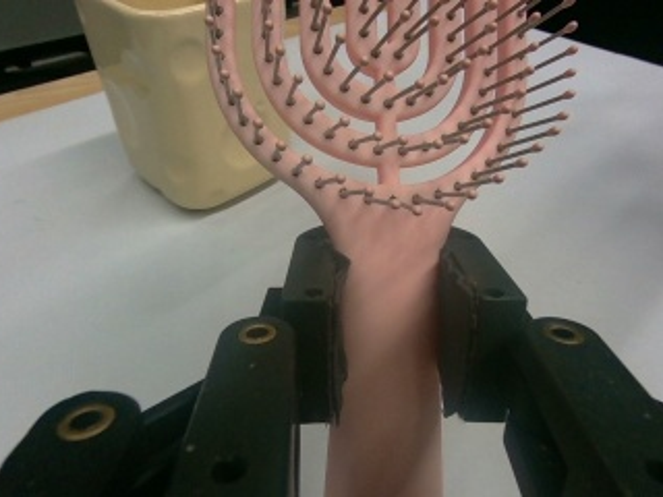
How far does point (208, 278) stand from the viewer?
0.230m

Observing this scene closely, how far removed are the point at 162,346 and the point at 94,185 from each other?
0.139m

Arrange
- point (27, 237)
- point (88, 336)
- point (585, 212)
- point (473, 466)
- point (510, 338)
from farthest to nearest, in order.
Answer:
point (585, 212), point (27, 237), point (88, 336), point (473, 466), point (510, 338)

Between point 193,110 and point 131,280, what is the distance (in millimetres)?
90

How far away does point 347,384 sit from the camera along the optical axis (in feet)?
0.305

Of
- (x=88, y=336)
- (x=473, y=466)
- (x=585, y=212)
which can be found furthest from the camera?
(x=585, y=212)

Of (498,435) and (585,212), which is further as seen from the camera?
(585,212)

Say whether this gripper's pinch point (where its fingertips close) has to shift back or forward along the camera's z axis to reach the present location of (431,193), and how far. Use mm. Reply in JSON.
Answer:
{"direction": "back", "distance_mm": 25}

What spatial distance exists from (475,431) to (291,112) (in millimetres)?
147

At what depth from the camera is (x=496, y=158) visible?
87 millimetres

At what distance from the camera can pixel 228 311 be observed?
0.707 feet

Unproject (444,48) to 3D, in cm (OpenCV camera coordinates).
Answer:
(2.2, -3.8, 8.5)

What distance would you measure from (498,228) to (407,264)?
189 millimetres

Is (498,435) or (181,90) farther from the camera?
(181,90)

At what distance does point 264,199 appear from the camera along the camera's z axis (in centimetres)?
27.8

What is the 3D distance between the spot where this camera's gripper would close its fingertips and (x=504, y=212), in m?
0.188

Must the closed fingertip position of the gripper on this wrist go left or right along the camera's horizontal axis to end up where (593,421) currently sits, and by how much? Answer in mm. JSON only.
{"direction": "right", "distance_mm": 18}

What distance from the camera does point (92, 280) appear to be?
22.7cm

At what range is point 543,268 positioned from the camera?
0.240m

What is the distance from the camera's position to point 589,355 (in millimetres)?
65

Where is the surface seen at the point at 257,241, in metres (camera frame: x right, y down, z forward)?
(-0.040, -0.004, 0.250)

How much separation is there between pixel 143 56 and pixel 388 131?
0.159m

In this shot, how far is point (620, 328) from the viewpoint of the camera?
212mm

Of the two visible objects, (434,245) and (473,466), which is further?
(473,466)

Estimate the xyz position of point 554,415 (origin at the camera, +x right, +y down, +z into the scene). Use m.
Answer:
(0.029, 0.022, 0.057)

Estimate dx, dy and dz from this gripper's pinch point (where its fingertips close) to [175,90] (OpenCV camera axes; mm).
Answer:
(-84, -80, 93)
